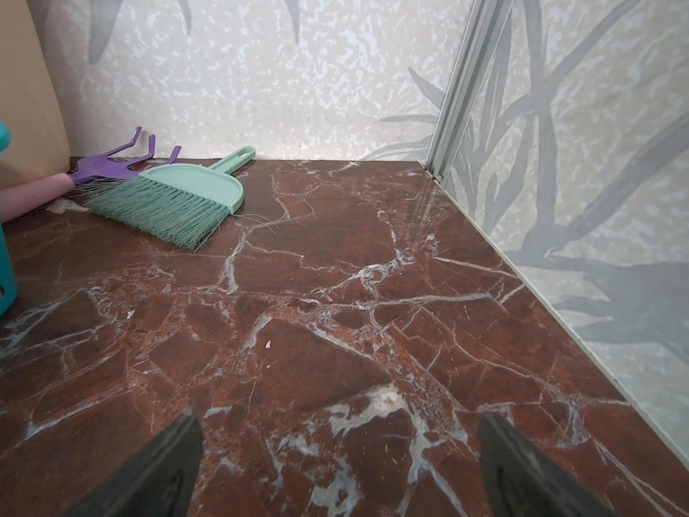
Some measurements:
1. Which one is farther, camera-wise: the spot at pixel (308,336) or the spot at pixel (161,146)?
spot at pixel (161,146)
2. Which one is farther, camera-wise: the spot at pixel (513,488) or the spot at pixel (11,129)?
spot at pixel (11,129)
3. Which one is farther, camera-wise: the spot at pixel (62,360) or the spot at pixel (61,303)?
spot at pixel (61,303)
